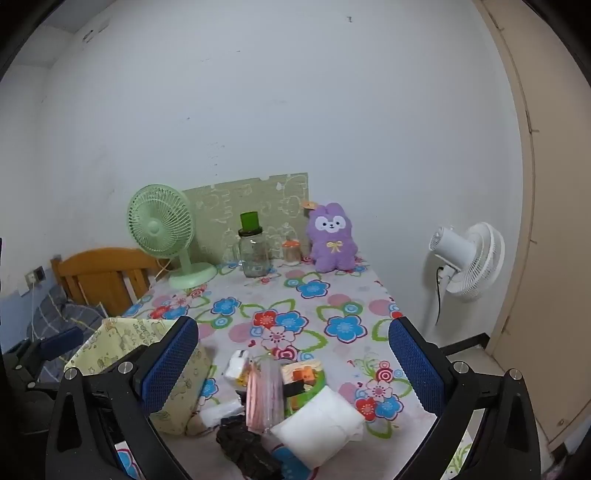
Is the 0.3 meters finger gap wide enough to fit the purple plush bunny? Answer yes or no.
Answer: yes
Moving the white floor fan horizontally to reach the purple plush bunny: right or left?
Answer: left
